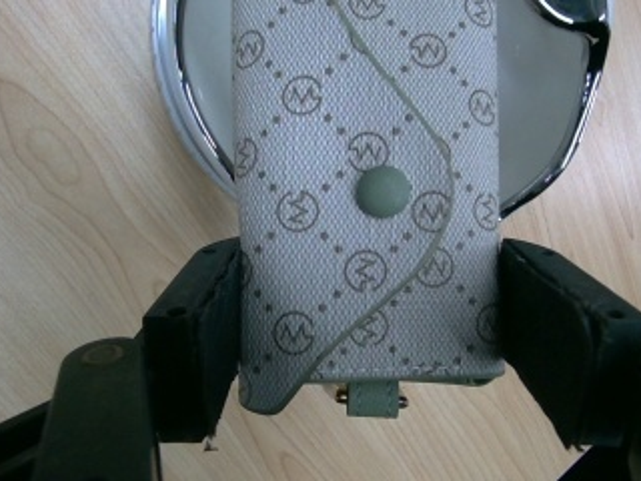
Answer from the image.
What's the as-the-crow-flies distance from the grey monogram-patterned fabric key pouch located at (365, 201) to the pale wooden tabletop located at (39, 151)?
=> 6.1 in.
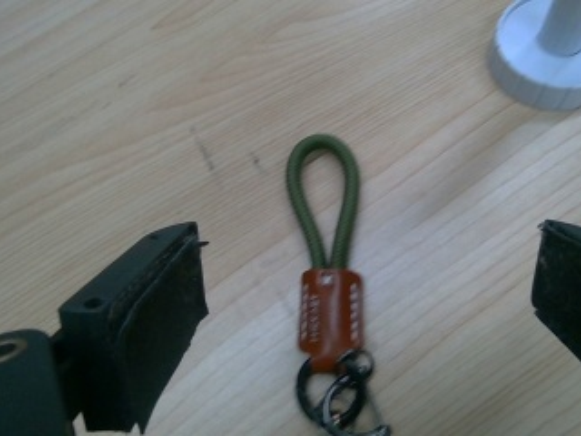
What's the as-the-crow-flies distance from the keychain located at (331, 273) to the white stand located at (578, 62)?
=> 5.6 in.
